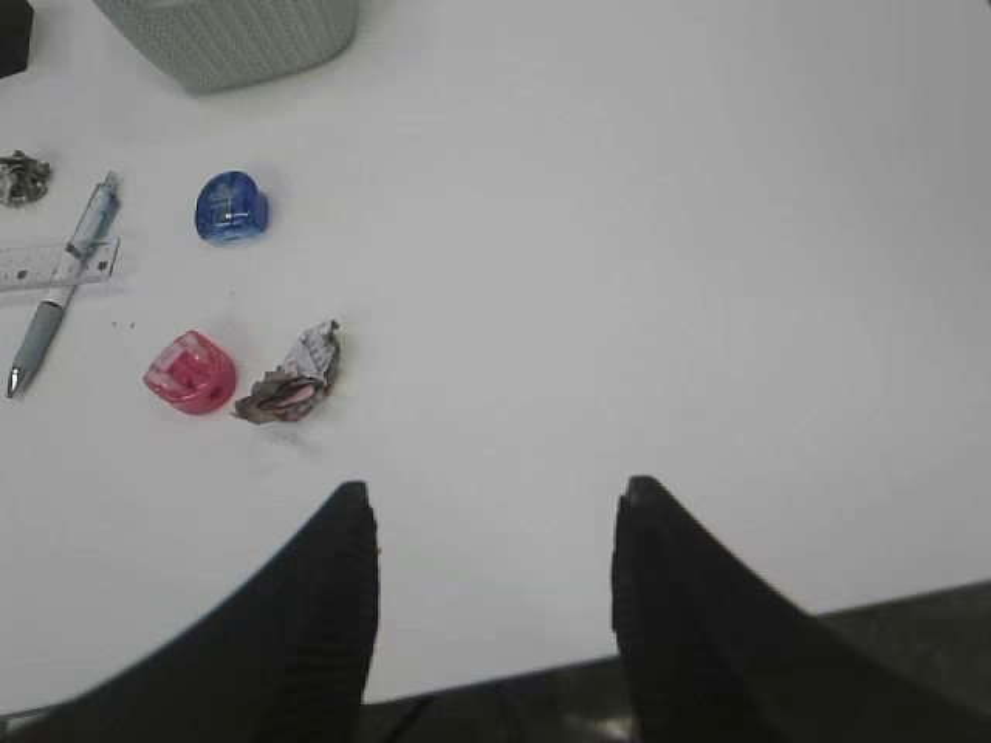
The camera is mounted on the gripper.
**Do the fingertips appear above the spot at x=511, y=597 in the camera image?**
yes

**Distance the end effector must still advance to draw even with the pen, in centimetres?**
35.3

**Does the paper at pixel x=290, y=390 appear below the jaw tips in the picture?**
no

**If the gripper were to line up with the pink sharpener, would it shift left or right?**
left

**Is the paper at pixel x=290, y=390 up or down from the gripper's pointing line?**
down

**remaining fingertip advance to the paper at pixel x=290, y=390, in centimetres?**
22.1

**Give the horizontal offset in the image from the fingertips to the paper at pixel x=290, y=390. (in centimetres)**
9.1 to the left

